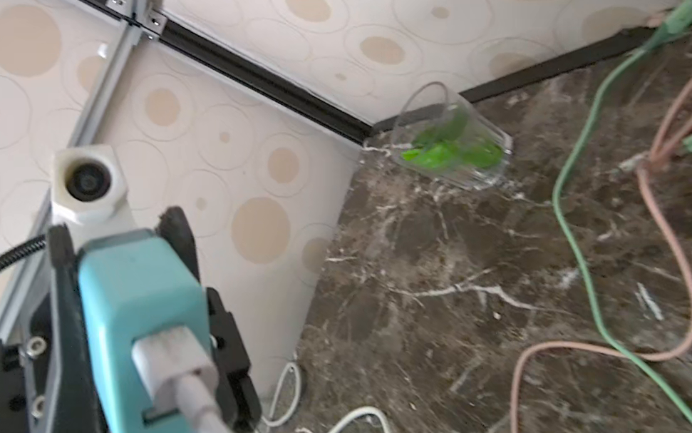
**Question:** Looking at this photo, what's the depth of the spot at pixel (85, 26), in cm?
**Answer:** 65.8

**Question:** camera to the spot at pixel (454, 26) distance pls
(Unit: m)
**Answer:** 0.555

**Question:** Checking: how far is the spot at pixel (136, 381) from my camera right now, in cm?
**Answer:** 10.4

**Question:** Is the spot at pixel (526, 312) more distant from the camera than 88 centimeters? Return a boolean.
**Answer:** false

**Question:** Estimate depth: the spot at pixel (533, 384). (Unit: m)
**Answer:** 0.407

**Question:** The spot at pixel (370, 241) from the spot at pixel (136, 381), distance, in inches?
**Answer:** 22.8

